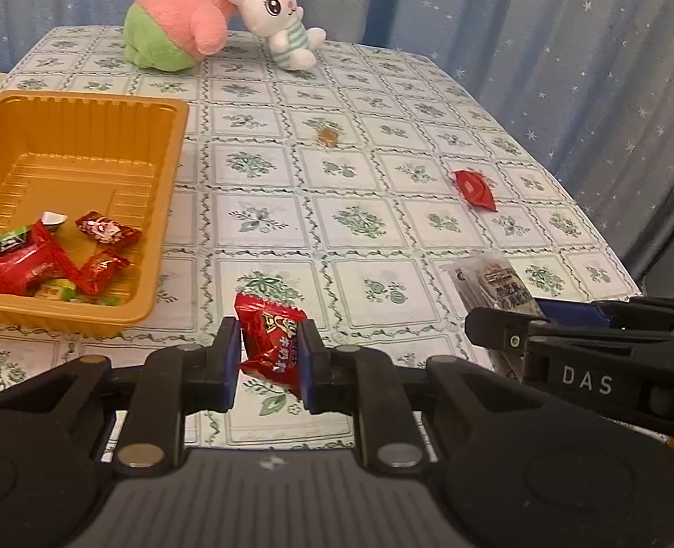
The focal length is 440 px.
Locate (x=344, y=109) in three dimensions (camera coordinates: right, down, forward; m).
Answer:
(0.014, -0.231, 0.599)

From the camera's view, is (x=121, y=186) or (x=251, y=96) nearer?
(x=121, y=186)

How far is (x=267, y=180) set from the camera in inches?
17.96

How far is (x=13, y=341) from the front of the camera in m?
0.255

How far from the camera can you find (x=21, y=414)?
6.0cm

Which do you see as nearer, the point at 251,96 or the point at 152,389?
the point at 152,389

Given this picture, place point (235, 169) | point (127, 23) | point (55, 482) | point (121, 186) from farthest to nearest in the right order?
point (127, 23)
point (235, 169)
point (121, 186)
point (55, 482)

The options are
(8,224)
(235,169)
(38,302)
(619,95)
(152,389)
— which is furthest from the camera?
(619,95)

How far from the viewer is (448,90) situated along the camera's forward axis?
762 mm

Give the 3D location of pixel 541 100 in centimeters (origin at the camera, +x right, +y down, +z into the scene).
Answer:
(53.7, -41.7, 98.4)

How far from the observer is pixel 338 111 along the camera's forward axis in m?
0.594

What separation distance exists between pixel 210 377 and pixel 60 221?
11.50 inches

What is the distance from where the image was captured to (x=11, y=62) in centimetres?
89.0

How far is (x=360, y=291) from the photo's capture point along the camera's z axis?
0.383 meters

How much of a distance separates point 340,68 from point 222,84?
23.9cm

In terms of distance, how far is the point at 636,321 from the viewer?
0.188 m

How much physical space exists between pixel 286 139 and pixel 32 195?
299mm

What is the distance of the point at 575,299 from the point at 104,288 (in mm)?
470

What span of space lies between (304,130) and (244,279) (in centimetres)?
25.8

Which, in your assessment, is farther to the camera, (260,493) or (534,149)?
(534,149)

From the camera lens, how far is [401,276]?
40.9cm

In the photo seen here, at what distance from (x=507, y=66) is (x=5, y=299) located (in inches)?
43.30

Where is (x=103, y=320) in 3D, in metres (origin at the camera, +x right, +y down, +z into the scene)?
(-0.131, 0.030, 0.226)
